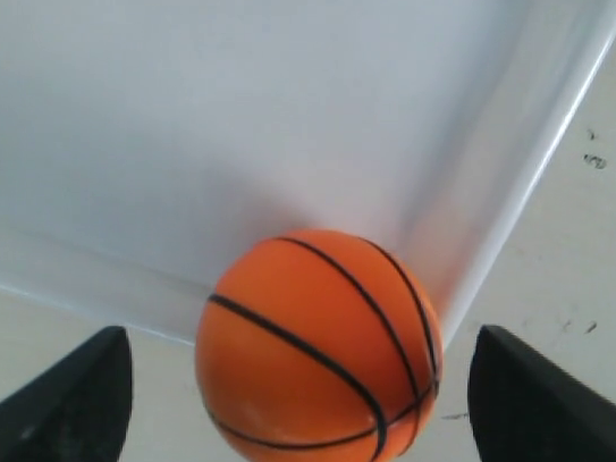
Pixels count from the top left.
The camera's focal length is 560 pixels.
what depth is the orange ball at (319,352) at
11.3 centimeters.

Depth to the spot at pixel (20,380), please.
19.1 centimeters.

What's the distance to the spot at pixel (114,291) from the camera position?
17.6 centimeters.

which is nearer, the spot at pixel (514,9) or the spot at pixel (119,299)
The spot at pixel (514,9).

Is the spot at pixel (577,305) or the spot at pixel (596,460) the nearer one?
The spot at pixel (596,460).

